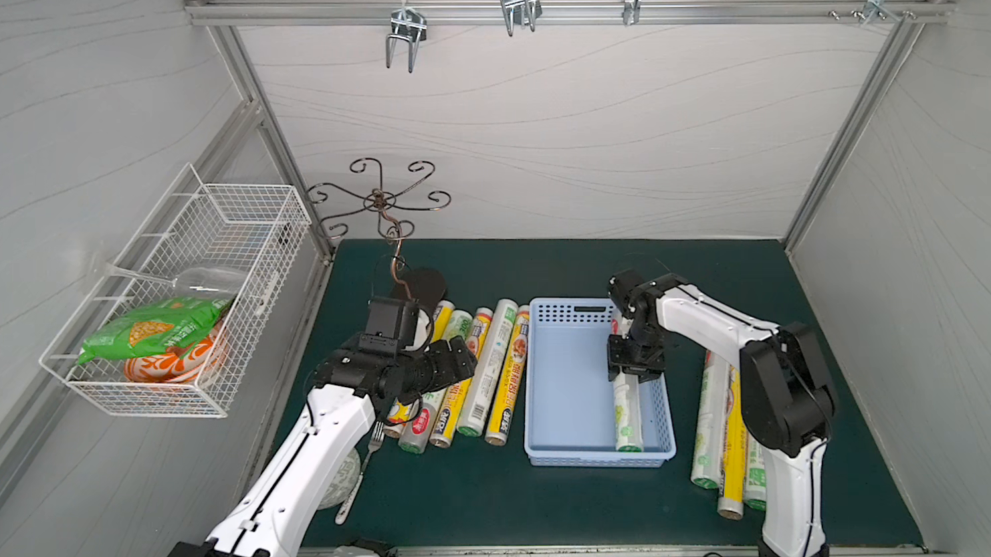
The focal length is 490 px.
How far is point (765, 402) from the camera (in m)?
0.55
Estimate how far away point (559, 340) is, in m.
1.05
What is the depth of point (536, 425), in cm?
91.6
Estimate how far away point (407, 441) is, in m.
0.87
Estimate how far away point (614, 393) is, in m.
0.92
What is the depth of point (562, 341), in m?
1.05
